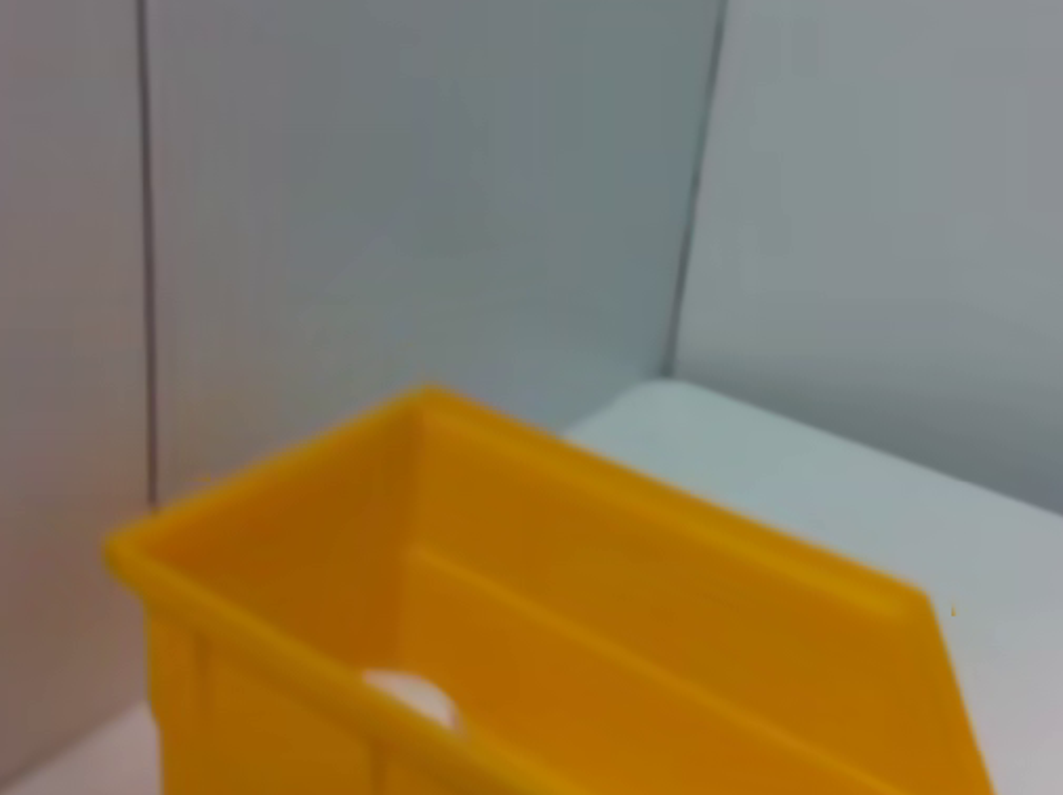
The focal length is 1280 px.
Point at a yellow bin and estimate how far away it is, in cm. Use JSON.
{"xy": [647, 655], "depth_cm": 41.2}
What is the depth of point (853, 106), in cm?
72.2
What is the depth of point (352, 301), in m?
0.51
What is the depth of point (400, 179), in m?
0.52
